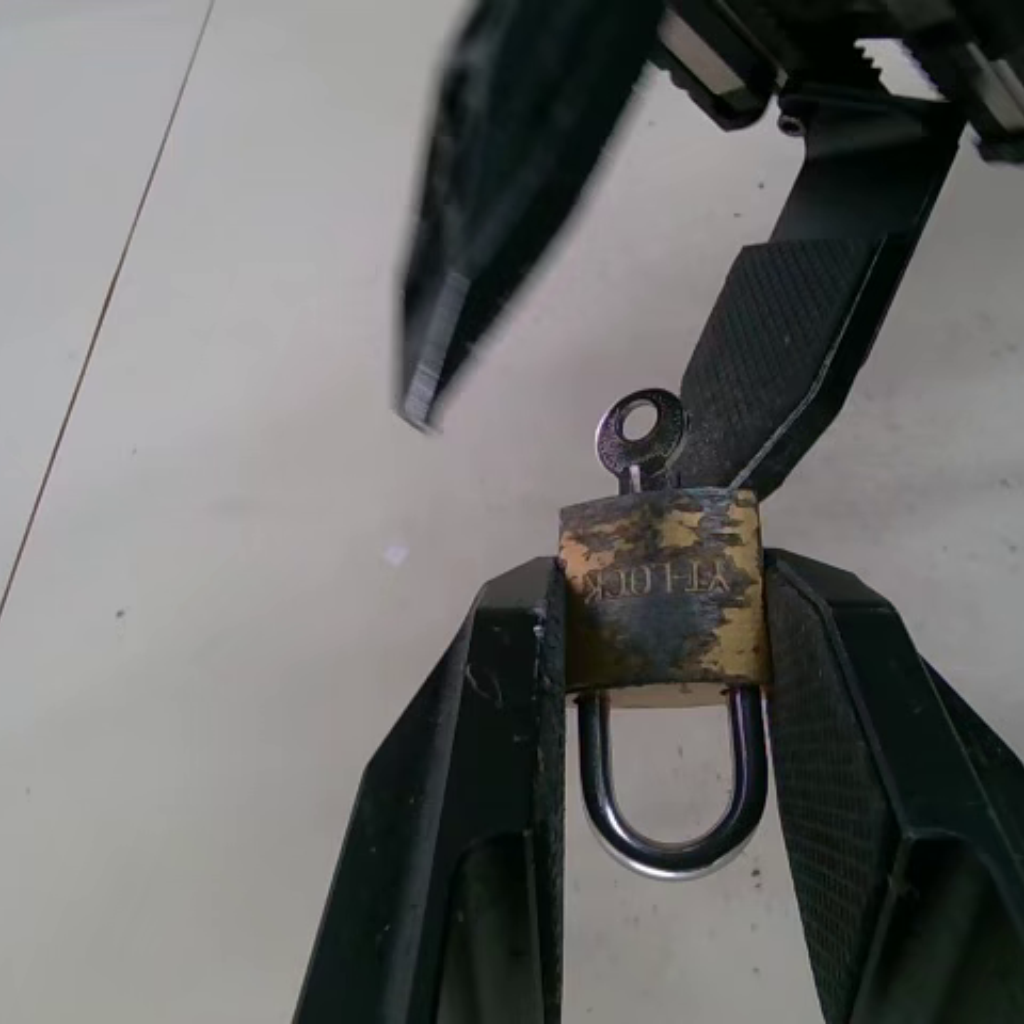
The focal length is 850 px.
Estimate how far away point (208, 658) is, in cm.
18.3
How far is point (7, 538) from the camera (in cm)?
21.3
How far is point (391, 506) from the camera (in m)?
0.20
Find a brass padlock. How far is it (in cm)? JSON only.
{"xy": [662, 587], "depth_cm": 9.0}
